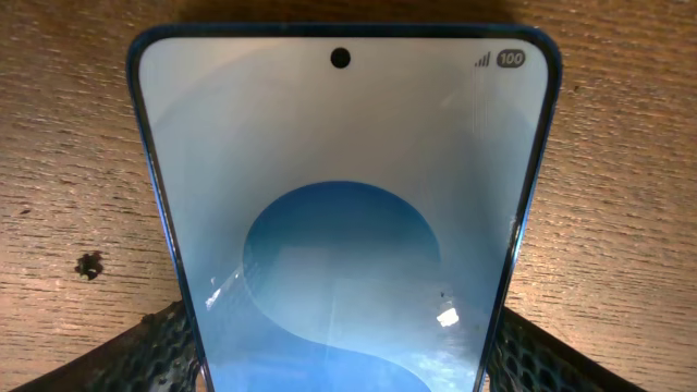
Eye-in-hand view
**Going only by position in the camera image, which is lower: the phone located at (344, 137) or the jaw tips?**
the jaw tips

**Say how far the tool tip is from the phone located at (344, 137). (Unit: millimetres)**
54 mm

